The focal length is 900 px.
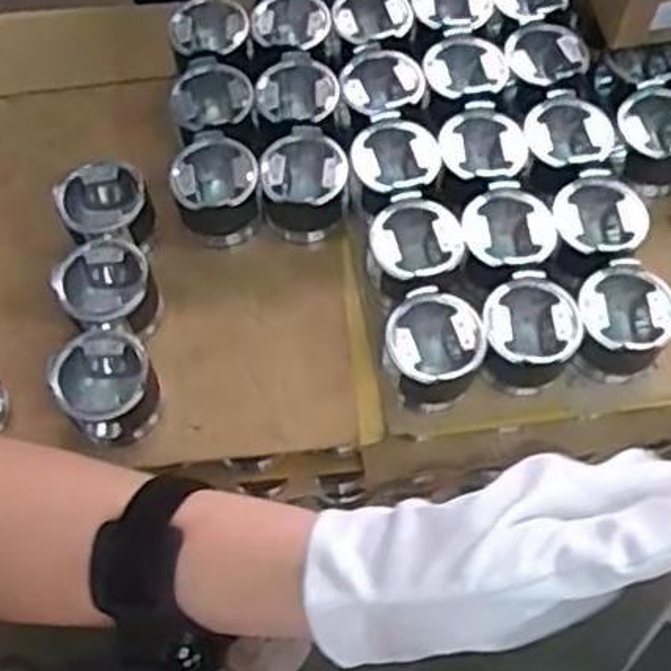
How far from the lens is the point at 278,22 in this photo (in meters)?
1.112

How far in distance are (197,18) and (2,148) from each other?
30.7 cm

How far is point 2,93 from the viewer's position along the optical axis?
1189 millimetres

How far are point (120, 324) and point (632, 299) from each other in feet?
1.767

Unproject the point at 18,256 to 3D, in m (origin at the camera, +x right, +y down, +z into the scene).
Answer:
(-0.375, -0.093, 1.059)

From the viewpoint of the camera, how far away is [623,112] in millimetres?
1047

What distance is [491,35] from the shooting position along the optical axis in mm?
1123

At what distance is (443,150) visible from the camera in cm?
101.3

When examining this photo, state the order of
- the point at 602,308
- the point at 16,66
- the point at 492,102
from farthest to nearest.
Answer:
the point at 16,66 > the point at 492,102 > the point at 602,308

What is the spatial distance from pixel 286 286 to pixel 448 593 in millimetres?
785

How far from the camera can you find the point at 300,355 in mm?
1017

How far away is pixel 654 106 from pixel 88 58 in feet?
2.367

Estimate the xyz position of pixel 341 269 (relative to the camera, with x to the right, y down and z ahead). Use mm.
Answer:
(7, -76, 1039)

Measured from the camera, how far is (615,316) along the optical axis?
0.976 m

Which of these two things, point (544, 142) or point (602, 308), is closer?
point (602, 308)

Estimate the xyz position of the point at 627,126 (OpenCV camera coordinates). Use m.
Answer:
(0.339, -0.242, 1.053)

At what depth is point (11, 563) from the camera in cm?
35.8

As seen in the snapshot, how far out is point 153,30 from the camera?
120.3 cm

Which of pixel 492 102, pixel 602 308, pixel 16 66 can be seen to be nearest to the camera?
pixel 602 308

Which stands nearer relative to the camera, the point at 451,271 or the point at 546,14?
the point at 451,271

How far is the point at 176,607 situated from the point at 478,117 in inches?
31.99

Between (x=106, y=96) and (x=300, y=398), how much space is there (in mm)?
509

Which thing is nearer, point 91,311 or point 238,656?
point 91,311
